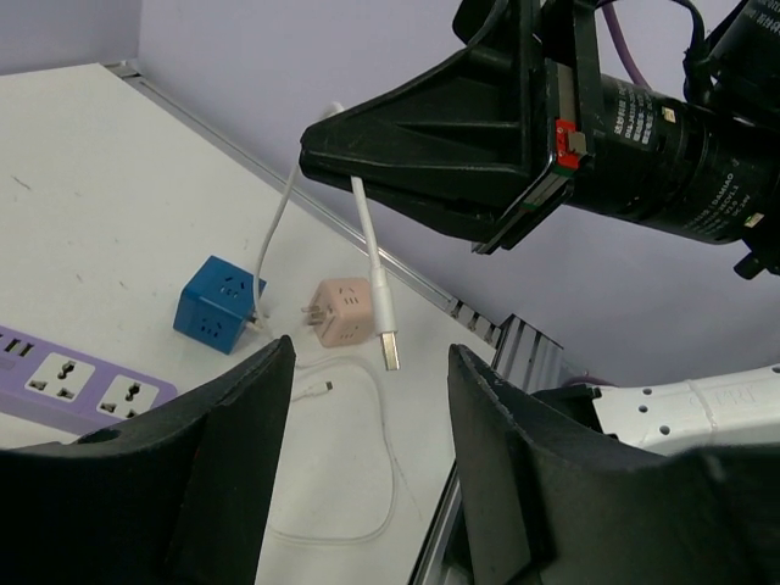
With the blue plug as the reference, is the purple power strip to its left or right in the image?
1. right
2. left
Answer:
2. left
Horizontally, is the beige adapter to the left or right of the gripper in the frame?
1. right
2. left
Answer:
2. left
